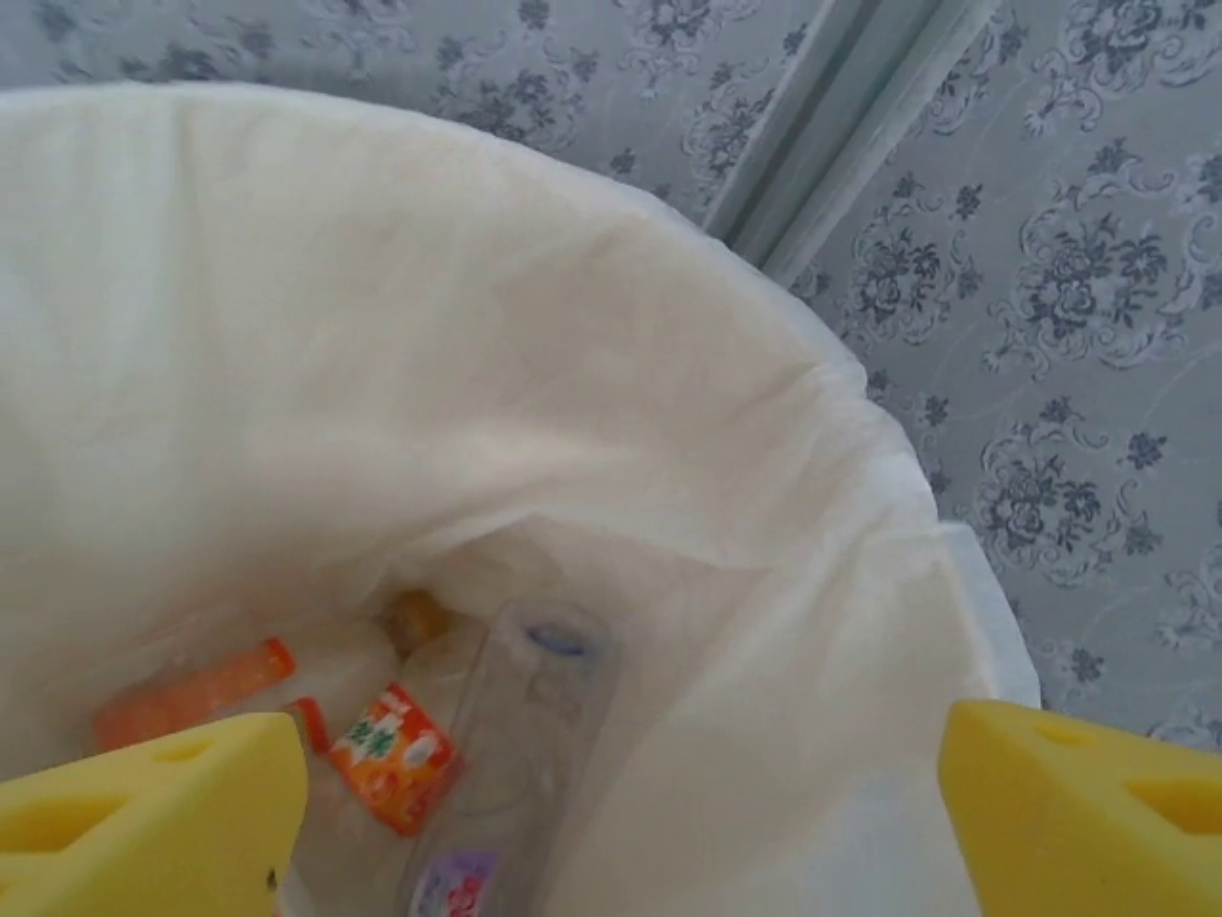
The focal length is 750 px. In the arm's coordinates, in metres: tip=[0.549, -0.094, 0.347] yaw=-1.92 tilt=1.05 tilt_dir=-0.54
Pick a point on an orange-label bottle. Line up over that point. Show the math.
Orange-label bottle: at (392, 755)
Going straight down, the gripper lands at: (426, 880)
Gap right in the image ≈ -0.021 m
Gap up in the image ≈ 0.048 m
Image right, in the arm's axes = (cos(yaw), sin(yaw)) = (cos(-1.92), sin(-1.92)) = (-0.342, -0.940)
Image up, in the arm's axes = (-sin(yaw), cos(yaw)) = (0.940, -0.342)
Move = gap right × image right + gap up × image up = -0.021 × (-0.342, -0.940) + 0.048 × (0.940, -0.342) = (0.052, 0.003) m
Goal = tip + move = (0.549, -0.094) + (0.052, 0.003) = (0.601, -0.091) m
Length of the move = √(0.052² + 0.003²) = 0.052 m
Lined up before moving (within 0.02 m)? 0.052 ≥ 0.02, so no
